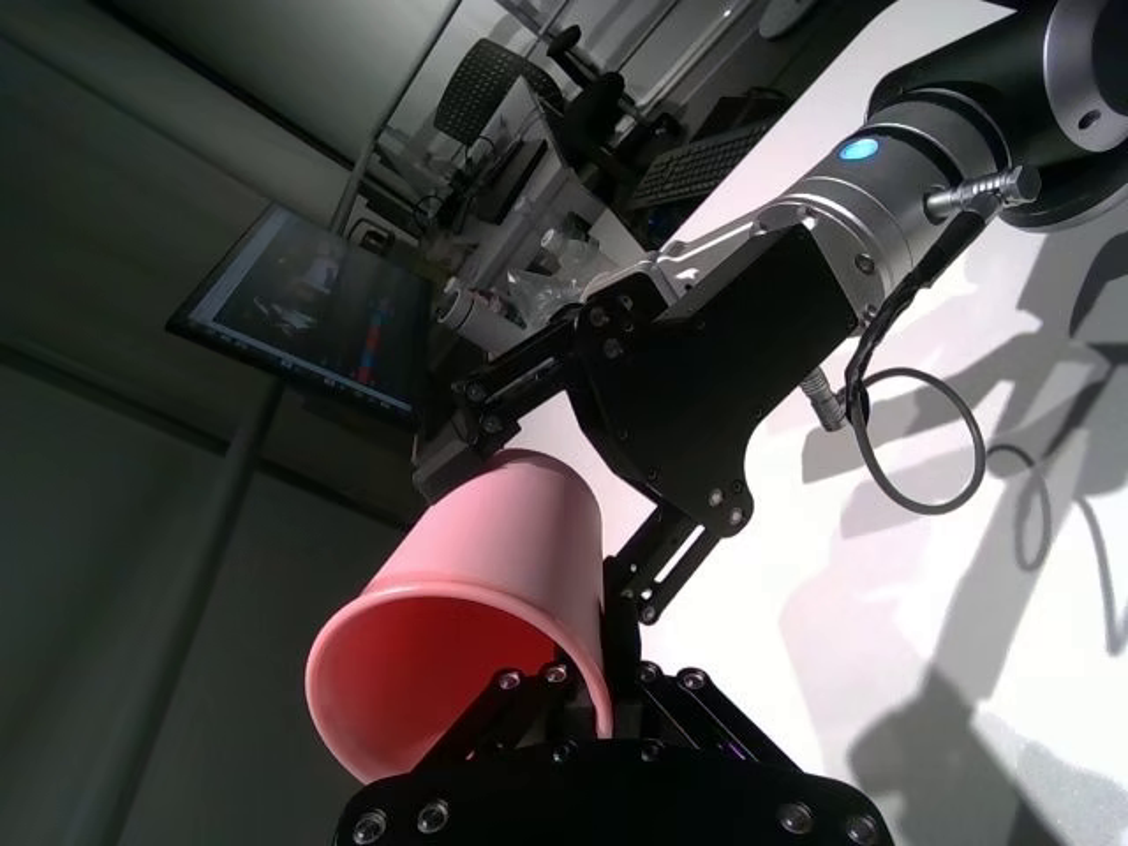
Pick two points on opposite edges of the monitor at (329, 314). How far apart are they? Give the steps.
True span ≈ 36.3 cm
Edge pixels: (217, 265), (425, 357)
Span in the image = √((425 - 217)² + (357 - 265)²) = 227 px
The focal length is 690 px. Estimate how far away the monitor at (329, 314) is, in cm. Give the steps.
Depth = focal length × true span / span in the image = 690 × 36.3 / 227 = 110.3 cm
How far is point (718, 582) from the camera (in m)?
0.444
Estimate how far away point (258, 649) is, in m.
1.057
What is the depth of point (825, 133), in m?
0.581
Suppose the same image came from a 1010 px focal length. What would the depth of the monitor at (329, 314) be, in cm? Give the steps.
Depth = focal length × true span / span in the image = 1010 × 36.3 / 227 = 161.5 cm
